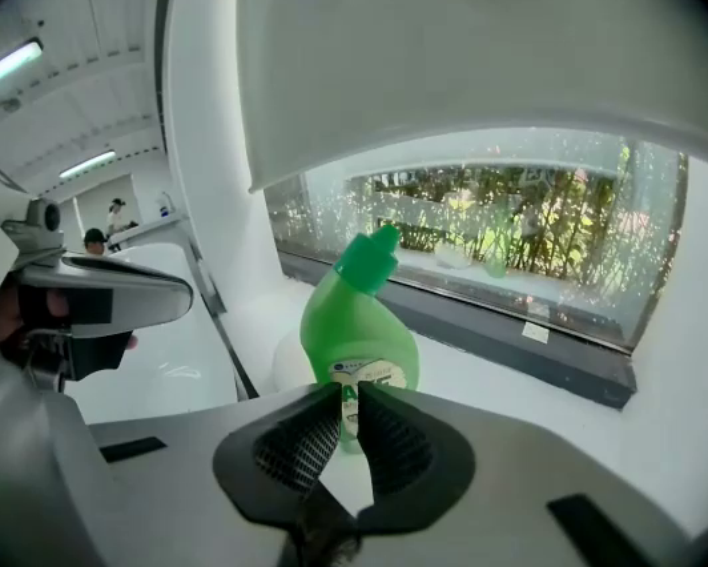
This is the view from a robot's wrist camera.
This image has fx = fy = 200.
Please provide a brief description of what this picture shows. A gripper with black fingers is positioned in front of a green bottle with an angled neck on a white sill beside a window, with plants visible outside and a room with people in the background.
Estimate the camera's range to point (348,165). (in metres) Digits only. 0.596
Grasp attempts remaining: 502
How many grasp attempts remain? 502 grasp attempts
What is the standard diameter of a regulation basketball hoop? 18 inches (about 46 cm)
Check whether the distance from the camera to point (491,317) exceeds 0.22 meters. yep
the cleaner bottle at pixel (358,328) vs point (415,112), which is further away point (415,112)
